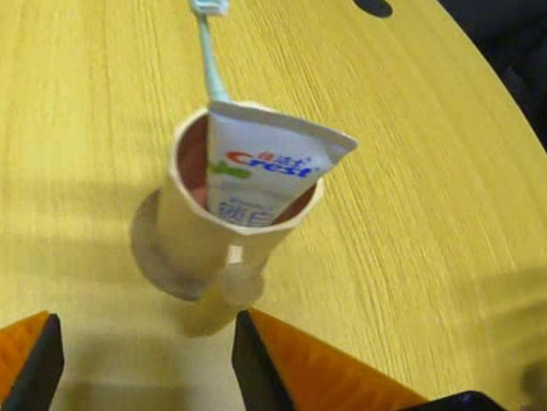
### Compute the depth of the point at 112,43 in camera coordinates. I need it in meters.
0.321 meters

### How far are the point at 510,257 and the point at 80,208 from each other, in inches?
14.5 inches

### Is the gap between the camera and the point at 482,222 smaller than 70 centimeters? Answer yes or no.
yes

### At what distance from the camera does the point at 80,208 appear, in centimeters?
26.2 centimeters

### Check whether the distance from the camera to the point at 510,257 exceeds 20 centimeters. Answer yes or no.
yes

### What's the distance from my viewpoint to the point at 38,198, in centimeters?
25.4 centimeters

